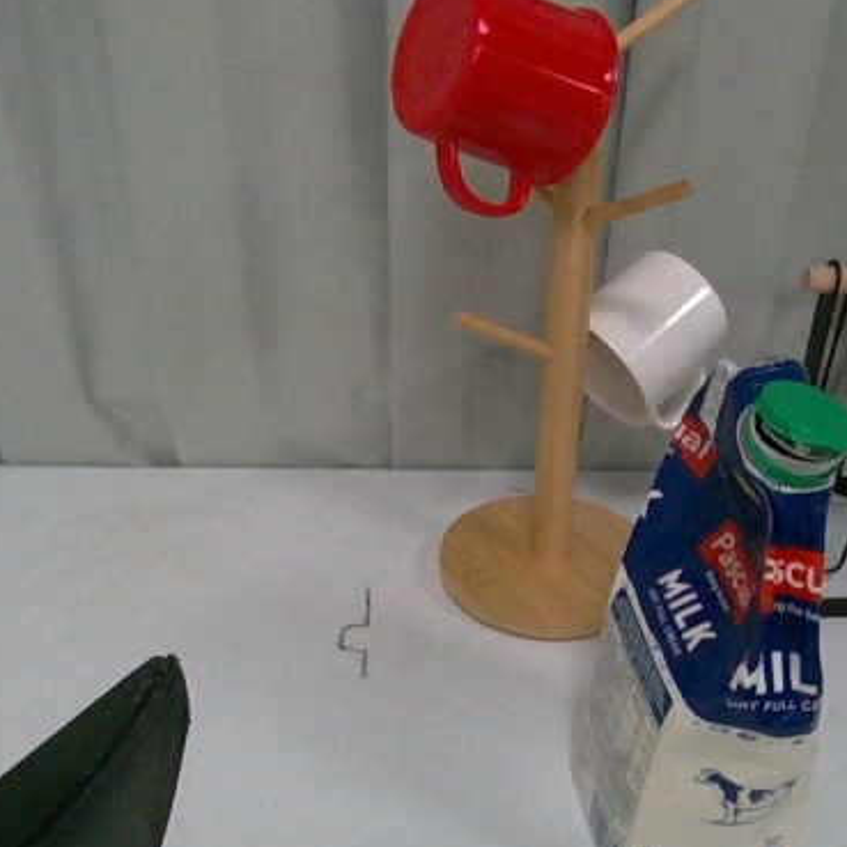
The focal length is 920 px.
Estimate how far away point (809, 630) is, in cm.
28.1
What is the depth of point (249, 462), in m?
0.64
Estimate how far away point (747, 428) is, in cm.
28.0
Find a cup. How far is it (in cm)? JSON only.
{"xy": [503, 79], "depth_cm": 34.7}
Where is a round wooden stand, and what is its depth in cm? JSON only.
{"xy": [524, 595], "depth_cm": 50.5}
